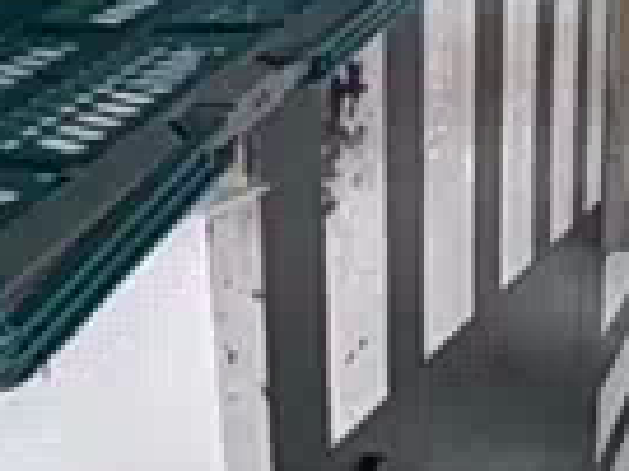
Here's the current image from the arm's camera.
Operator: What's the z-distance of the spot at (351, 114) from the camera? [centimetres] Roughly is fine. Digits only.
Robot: 263
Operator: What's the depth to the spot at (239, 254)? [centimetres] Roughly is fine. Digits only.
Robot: 215
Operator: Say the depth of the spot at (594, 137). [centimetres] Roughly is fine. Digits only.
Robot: 581
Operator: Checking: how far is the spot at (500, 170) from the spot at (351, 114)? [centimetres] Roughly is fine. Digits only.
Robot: 149
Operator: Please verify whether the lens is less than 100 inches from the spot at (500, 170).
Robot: Nope
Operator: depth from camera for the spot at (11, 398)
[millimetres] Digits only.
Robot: 453
